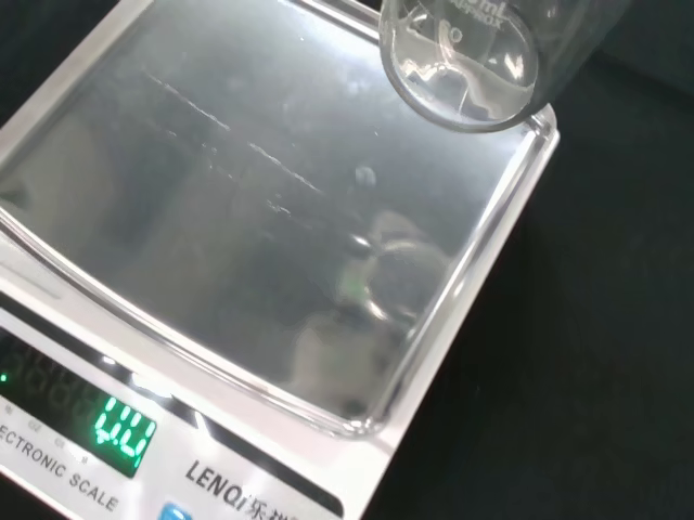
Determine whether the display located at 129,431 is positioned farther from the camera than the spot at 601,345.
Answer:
no
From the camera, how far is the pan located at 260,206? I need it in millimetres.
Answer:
257 mm.
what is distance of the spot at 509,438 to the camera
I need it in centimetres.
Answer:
About 29.7 cm.
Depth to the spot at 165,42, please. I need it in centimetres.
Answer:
Approximately 28.1 cm.
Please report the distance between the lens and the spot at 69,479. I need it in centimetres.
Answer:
25.7 cm, roughly.
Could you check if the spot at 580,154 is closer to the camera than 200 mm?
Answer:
no
